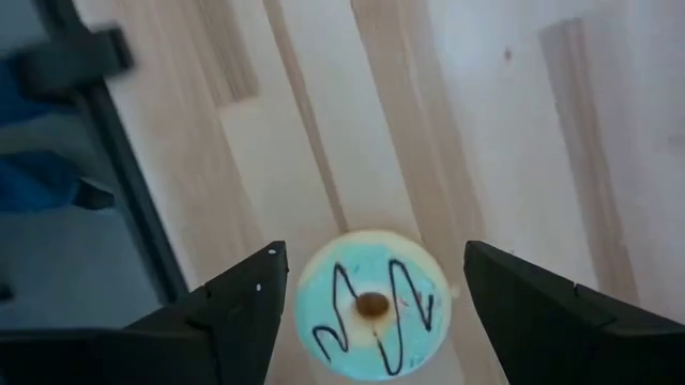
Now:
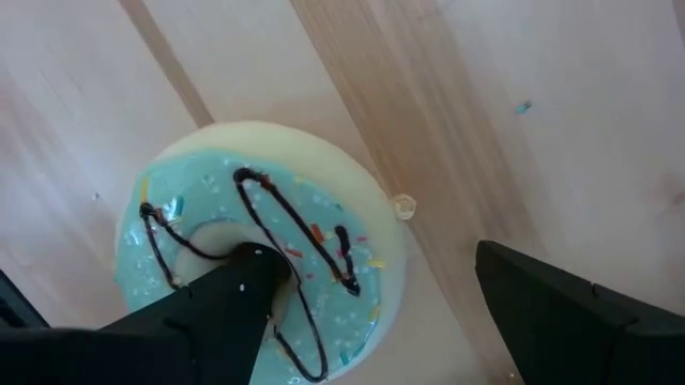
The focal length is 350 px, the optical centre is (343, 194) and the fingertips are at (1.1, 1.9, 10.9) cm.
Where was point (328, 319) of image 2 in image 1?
[410, 341]
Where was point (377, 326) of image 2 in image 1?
[433, 348]
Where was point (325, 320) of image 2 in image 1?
[409, 341]
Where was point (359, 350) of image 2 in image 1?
[421, 360]
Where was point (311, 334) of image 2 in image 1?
[399, 348]
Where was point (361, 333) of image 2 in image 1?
[425, 351]
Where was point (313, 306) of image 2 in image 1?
[403, 333]
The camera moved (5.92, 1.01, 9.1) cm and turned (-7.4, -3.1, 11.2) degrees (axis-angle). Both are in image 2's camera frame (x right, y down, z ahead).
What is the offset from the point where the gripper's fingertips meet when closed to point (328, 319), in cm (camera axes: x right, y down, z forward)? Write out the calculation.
Match in image 1: (410, 341)
Lens distortion: small
Corrected for the turn = (410, 341) rotated by (7.4, 3.1, -11.2) degrees = (449, 275)
Disparity in x = 449 − 328 = 121 px
Pixels from centre = 449 − 343 = 106 px
Depth = (focal length × move right − pixels from centre × move ahead) ÷ disparity = (350 × 5.92 − 106 × 9.1) ÷ 121 = (2072 − 964.6) ÷ 121 = 1107.4 ÷ 121 = 9.2 cm
Right of the camera = (x − centre x) × depth ÷ focal length = (328 − 343) × 9.2 ÷ 350 = -0.4 cm
Down from the camera = (y − centre y) × depth ÷ focal length = (319 − 194) × 9.2 ÷ 350 = 3.3 cm
Offset = (right, down, depth) − fingertips = (-0.4, 3.3, 9.2) − (1.1, 1.9, 10.9) = (-1.5, 1.4, -1.7) cm
Would the fingertips close on that exact spot? yes
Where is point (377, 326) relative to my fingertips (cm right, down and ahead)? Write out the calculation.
Match in image 1: (433, 348)
Lens distortion: small
Corrected for the turn = (433, 348) rotated by (7.4, 3.1, -11.2) degrees = (472, 278)
Disparity in x = 472 − 377 = 95 px
Pixels from centre = 472 − 343 = 129 px
Depth = (focal length × move right − pixels from centre × move ahead) ÷ disparity = (350 × 5.92 − 129 × 9.1) ÷ 95 = (2072 − 1173.9) ÷ 95 = 898.1 ÷ 95 = 9.5 cm
Right of the camera = (x − centre x) × depth ÷ focal length = (377 − 343) × 9.5 ÷ 350 = 0.9 cm
Down from the camera = (y − centre y) × depth ÷ focal length = (326 − 194) × 9.5 ÷ 350 = 3.6 cm
Offset = (right, down, depth) − fingertips = (0.9, 3.6, 9.5) − (1.1, 1.9, 10.9) = (-0.2, 1.7, -1.4) cm
Would the fingertips close on that exact spot? maybe
